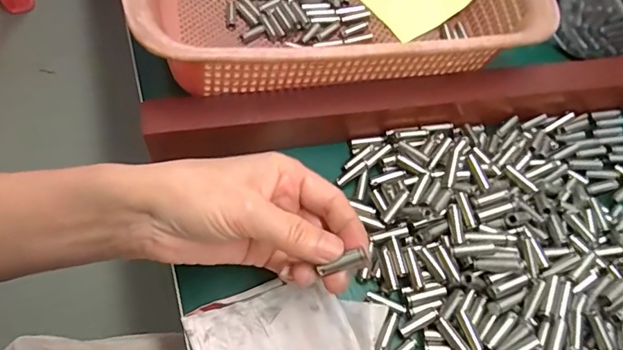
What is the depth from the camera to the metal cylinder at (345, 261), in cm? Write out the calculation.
Opposite edges: (316, 269), (368, 256)
Actual span across the view ≈ 2.6 cm
Span in pixels = √((368 - 316)² + (269 - 256)²) = 54 px
Focal length ≈ 470 px
Depth = focal length · actual span / span in pixels = 470 · 2.6 / 54 = 22.6 cm
